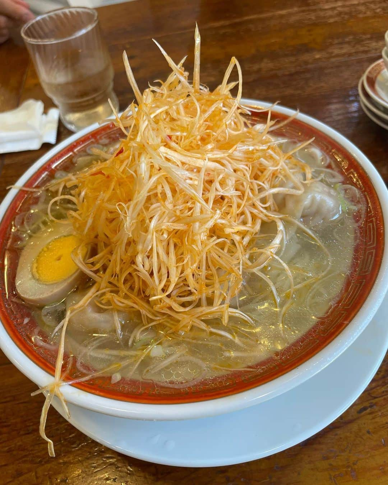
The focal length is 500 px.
Operator: how far is the egg yolk located at (56, 260) from the glass tumbler located at (73, 64) in real life
I need it in cm. Answer in a sentence.
Robot: The direct distance between the glass tumbler located at (73, 64) and the egg yolk located at (56, 260) works out to 19.0 cm.
Operator: farther from camera: the wonton dumpling located at (313, 203) or the glass tumbler? Answer in a sentence.
Robot: Looking at the wonton dumpling located at (313, 203) and the glass tumbler, the one further back is the glass tumbler.
Operator: How far off is the egg yolk from whoever took this picture, in cm? Answer in a sentence.
Robot: The camera sees the egg yolk at a depth of 26.9 cm.
Operator: From the camera, how far is the halved soft-boiled egg, in cm? Answer in a sentence.
Robot: As far as I can tell, the halved soft-boiled egg is 26.7 cm from the camera.
Operator: Find the distance between pixel (125, 388) and the camera. I need it in cm. Answer in a sentence.
Robot: Pixel (125, 388) appears at a camera distance of 21.9 cm.
Operator: Range to pixel (157, 273), in cm? Answer in a sentence.
Robot: The camera is separated from pixel (157, 273) by 24.1 cm.
Operator: How far off is the wonton dumpling located at (313, 203) from the halved soft-boiled egg located at (48, 266), in cm? Answer in a sentence.
Robot: The direct distance between the halved soft-boiled egg located at (48, 266) and the wonton dumpling located at (313, 203) works out to 14.9 cm.
